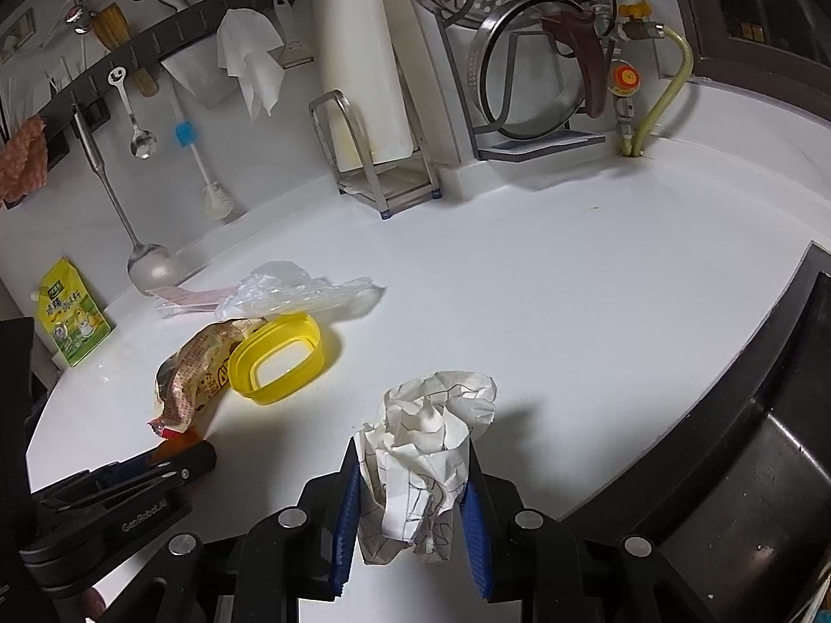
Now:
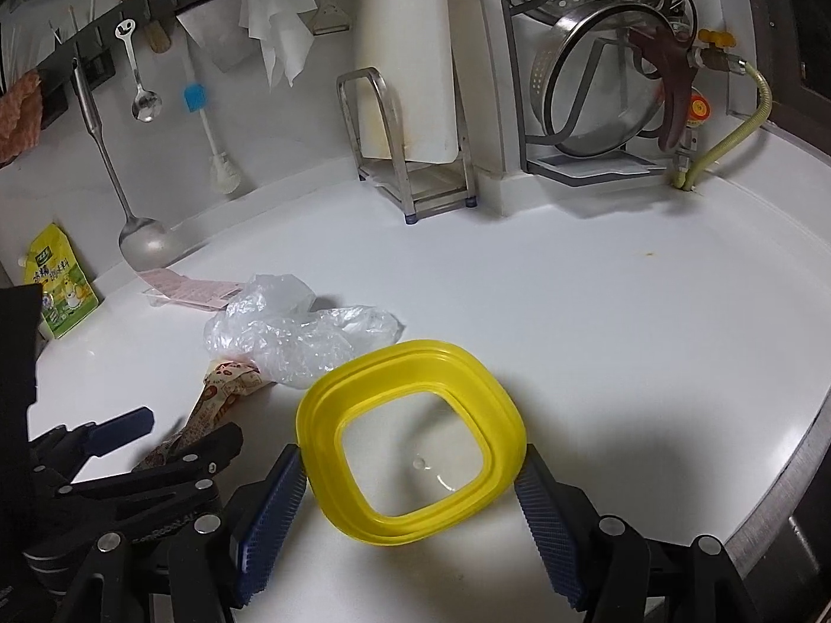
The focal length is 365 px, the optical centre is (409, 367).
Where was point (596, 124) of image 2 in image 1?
[536, 109]
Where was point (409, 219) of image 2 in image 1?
[384, 215]
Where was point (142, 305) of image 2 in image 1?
[153, 325]
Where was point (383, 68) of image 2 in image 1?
[345, 89]
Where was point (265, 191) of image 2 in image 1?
[256, 213]
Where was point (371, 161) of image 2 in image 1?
[348, 174]
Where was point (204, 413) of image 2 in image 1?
moved
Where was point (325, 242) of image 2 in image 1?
[314, 245]
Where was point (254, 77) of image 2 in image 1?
[236, 112]
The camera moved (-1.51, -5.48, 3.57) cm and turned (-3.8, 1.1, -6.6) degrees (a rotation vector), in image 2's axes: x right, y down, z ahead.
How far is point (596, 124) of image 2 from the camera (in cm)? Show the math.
Same point in image 1: (536, 109)
Lens distortion: too large to triangulate
Estimated depth ≈ 26.8 cm
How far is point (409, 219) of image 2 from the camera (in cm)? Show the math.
Same point in image 1: (384, 215)
Lens distortion: too large to triangulate
Estimated depth ≈ 34.8 cm
